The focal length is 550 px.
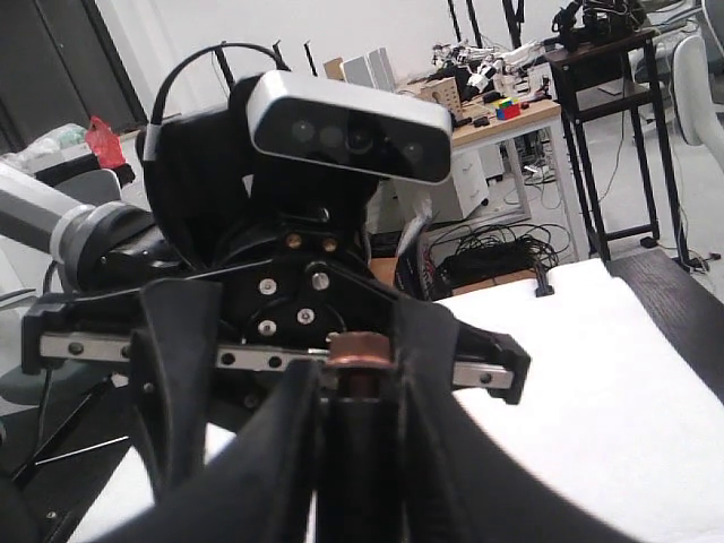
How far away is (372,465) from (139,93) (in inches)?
208.31

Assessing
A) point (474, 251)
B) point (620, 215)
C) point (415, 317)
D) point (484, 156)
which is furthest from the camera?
point (484, 156)

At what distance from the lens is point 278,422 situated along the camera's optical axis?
0.291 ft

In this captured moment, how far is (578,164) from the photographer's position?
80.52 inches

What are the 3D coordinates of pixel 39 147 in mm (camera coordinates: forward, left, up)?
(3233, 1868, 570)

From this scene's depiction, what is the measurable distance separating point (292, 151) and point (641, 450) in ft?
1.25

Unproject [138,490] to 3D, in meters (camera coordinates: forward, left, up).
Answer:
(0.582, 0.233, -0.253)

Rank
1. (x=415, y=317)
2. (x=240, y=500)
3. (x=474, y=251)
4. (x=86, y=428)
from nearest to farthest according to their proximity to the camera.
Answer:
(x=240, y=500), (x=415, y=317), (x=86, y=428), (x=474, y=251)

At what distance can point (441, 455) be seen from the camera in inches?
3.19

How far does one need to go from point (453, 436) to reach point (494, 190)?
3639 mm

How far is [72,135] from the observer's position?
3382 mm

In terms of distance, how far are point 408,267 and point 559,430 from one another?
163.9 cm

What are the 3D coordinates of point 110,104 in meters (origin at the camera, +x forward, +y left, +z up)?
(4.135, 1.865, 1.048)

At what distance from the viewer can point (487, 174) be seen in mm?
3654

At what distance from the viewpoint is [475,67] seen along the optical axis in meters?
2.13

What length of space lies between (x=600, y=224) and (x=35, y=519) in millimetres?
1983

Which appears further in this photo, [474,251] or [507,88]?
[474,251]

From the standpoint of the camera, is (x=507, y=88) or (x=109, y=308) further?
(x=507, y=88)

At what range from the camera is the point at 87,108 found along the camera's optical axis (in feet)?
12.71

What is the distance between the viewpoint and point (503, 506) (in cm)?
6.8

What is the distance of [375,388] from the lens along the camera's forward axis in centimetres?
10.9

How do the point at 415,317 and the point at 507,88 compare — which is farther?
the point at 507,88

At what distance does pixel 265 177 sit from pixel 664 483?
0.36 metres
